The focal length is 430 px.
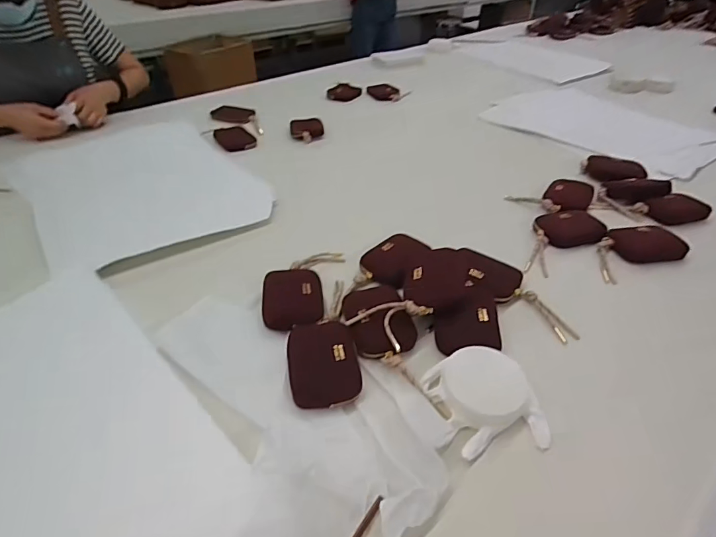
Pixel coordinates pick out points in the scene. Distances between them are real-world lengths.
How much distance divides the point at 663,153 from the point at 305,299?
1141mm

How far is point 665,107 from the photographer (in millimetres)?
1420

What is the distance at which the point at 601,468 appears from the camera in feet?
1.488

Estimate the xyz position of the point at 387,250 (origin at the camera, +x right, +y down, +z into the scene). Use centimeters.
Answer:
(4.6, -2.8, 68.4)

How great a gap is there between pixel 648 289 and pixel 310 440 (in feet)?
1.867

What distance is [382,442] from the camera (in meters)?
0.454

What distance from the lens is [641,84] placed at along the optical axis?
1481mm

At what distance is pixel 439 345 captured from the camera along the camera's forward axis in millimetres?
567

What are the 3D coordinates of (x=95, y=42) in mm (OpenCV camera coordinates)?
(-703, -605, 1162)

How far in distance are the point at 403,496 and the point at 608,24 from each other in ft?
8.653

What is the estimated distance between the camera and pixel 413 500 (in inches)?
15.73

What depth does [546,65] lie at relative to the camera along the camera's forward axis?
167.0cm

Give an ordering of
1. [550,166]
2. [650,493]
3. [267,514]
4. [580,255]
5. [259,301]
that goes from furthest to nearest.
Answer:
1. [550,166]
2. [580,255]
3. [259,301]
4. [650,493]
5. [267,514]

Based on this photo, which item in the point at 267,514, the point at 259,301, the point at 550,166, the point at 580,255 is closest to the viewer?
the point at 267,514

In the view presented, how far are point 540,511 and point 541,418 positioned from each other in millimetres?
98

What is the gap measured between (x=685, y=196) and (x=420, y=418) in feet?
2.440

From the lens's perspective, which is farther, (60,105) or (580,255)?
(60,105)

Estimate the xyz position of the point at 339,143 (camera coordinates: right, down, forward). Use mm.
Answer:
(-48, -315, 1097)

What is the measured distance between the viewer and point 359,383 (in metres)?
0.505

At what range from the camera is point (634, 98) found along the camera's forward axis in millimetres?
1496

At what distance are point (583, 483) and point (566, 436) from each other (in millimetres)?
49

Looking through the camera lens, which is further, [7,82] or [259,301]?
[7,82]

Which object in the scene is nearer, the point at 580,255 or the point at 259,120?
the point at 580,255
